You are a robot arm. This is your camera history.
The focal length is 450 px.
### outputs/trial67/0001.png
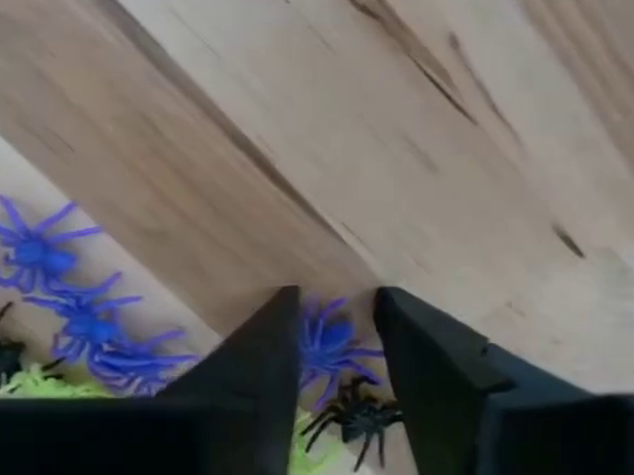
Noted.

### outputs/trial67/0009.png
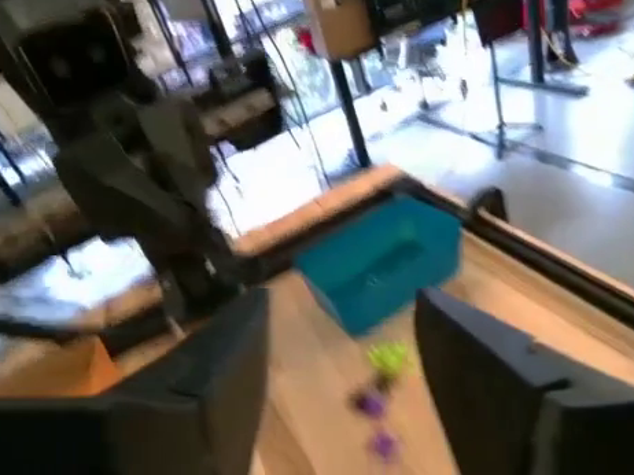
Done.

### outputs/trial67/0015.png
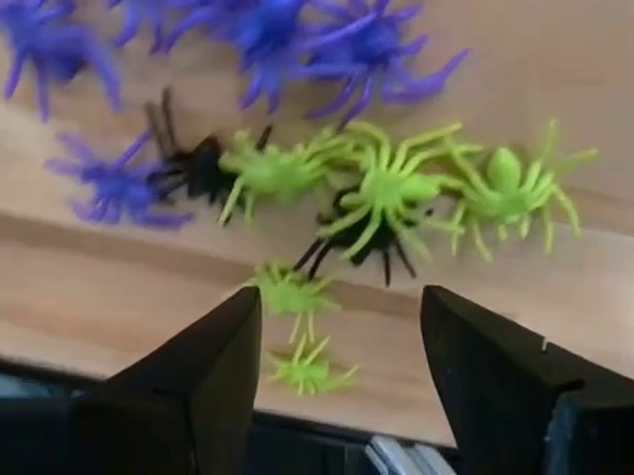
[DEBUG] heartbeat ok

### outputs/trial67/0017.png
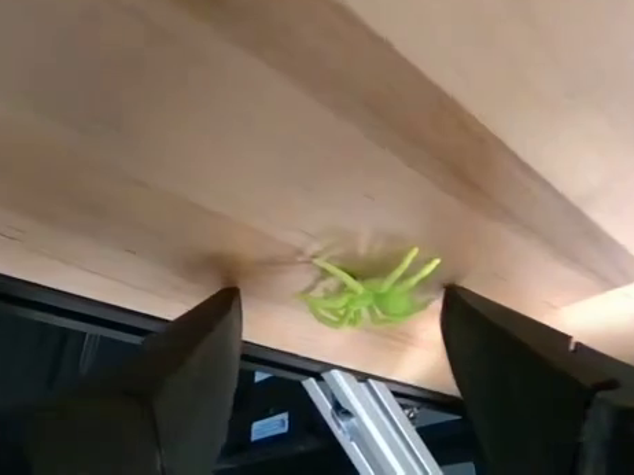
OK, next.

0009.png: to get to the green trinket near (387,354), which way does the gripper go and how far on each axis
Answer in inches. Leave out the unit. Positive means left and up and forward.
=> [-3.0, -9.4, 11.9]
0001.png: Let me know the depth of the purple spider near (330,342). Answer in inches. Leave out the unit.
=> 4.3
